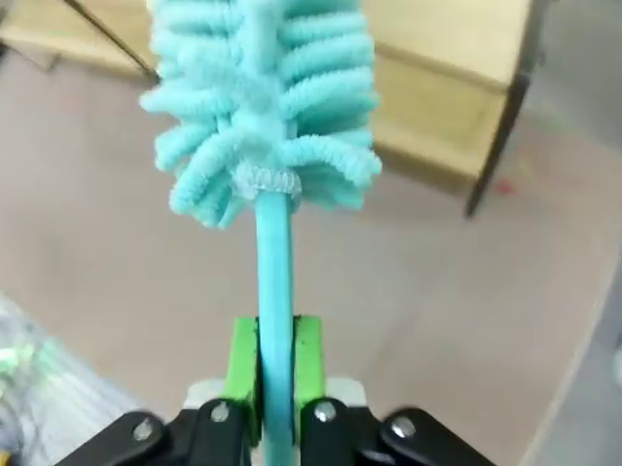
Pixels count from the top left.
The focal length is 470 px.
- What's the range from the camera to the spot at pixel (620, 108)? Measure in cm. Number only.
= 130.7
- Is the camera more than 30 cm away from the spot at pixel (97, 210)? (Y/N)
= Y.
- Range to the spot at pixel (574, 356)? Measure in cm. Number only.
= 51.0
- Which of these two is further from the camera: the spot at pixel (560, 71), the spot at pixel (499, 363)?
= spot at pixel (560, 71)
